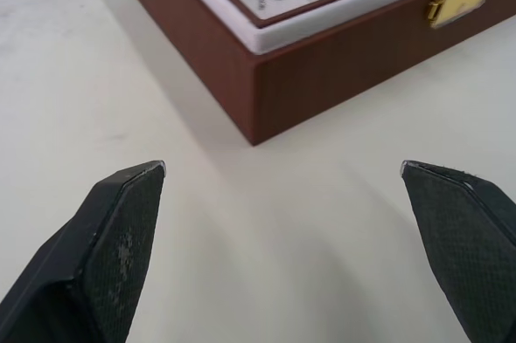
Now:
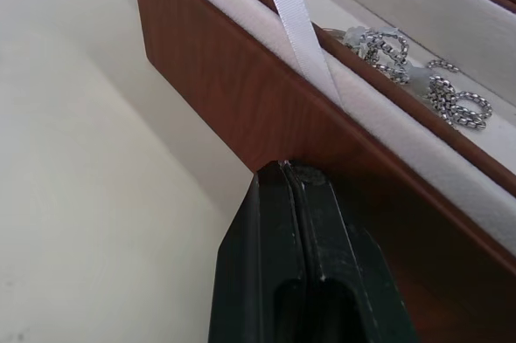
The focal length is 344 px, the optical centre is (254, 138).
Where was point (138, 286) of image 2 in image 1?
[87, 71]
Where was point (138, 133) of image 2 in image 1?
[108, 14]
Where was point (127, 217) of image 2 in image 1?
[90, 47]
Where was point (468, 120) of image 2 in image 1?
out of view
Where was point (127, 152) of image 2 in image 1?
[99, 22]
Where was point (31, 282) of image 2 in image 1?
[39, 66]
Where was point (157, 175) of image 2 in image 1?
[112, 32]
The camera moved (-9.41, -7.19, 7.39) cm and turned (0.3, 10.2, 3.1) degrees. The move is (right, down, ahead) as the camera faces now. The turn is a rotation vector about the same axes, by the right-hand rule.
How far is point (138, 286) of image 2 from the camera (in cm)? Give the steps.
In image 1: (87, 71)
Lens distortion: small
With the camera's turn undone = (87, 71) rotated by (-0.3, -10.2, -3.1) degrees = (0, 77)
Disparity in y = 77 - 286 = -209 px
Pixels from centre = 77 - 138 = -61 px
Depth = (focal length · move down - pixels from centre · move ahead) / disparity = (344 · (-7.19) - (-61) · 7.39) / (-209) = (-2473.36 - (-450.79)) / (-209) = -2022.57 / (-209) = 9.7 cm
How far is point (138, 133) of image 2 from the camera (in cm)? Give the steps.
In image 1: (108, 14)
Lens distortion: small
With the camera's turn undone = (108, 14) rotated by (-0.3, -10.2, -3.1) degrees = (22, 14)
Disparity in y = 14 - 133 = -119 px
Pixels from centre = 14 - 138 = -124 px
Depth = (focal length · move down - pixels from centre · move ahead) / disparity = (344 · (-7.19) - (-124) · 7.39) / (-119) = (-2473.36 - (-916.36)) / (-119) = -1557 / (-119) = 13.1 cm
